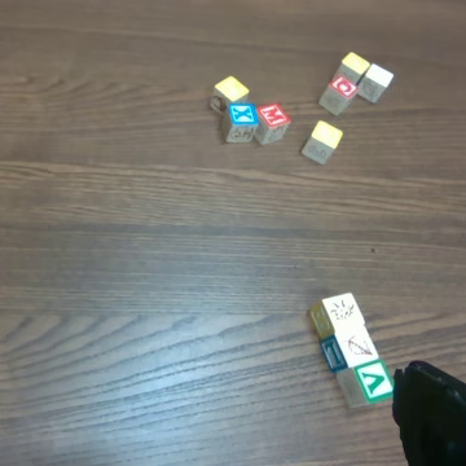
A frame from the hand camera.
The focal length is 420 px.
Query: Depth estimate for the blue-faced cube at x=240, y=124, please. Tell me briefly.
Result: The z-distance from the camera to the blue-faced cube at x=240, y=124 is 45.3 cm.
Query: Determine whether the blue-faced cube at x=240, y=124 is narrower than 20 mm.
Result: No.
